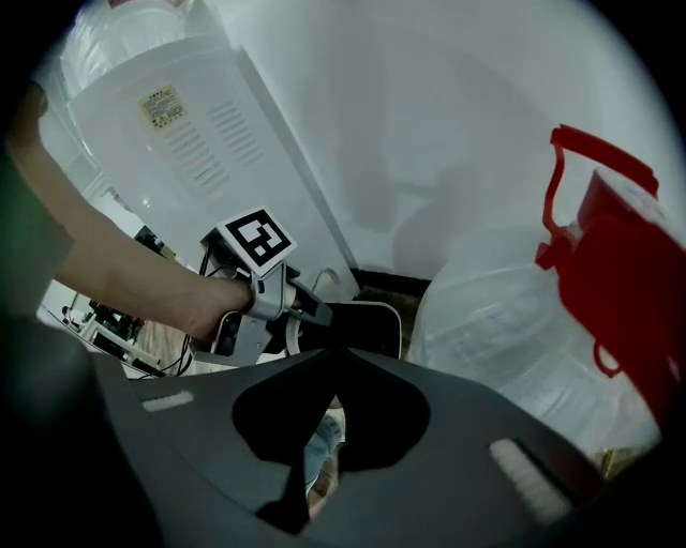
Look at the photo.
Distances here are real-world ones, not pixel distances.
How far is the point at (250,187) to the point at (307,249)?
Approximately 18.1 cm
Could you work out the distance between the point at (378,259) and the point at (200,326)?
Approximately 42.3 cm
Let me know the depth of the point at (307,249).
Approximately 37.6 cm
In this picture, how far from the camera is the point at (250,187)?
Approximately 24.2 cm
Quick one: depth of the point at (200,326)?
Approximately 11.3 cm
